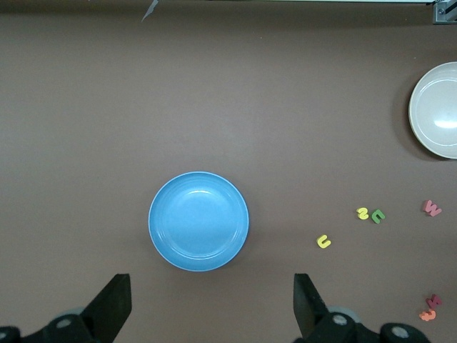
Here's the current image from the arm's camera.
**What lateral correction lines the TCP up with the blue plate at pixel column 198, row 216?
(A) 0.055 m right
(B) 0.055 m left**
(B) 0.055 m left

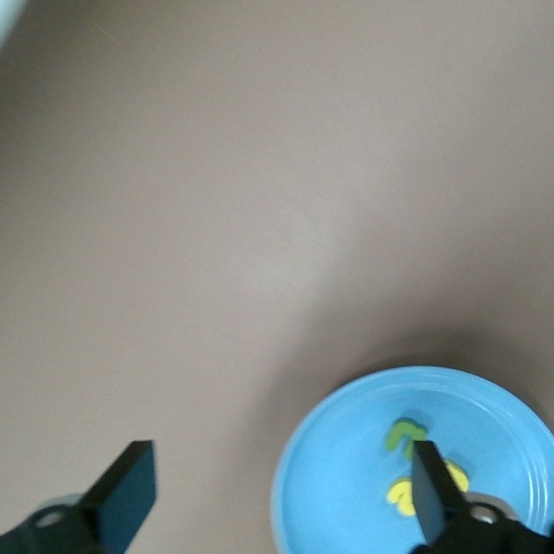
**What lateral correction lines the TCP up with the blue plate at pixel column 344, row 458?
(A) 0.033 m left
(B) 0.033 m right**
(B) 0.033 m right

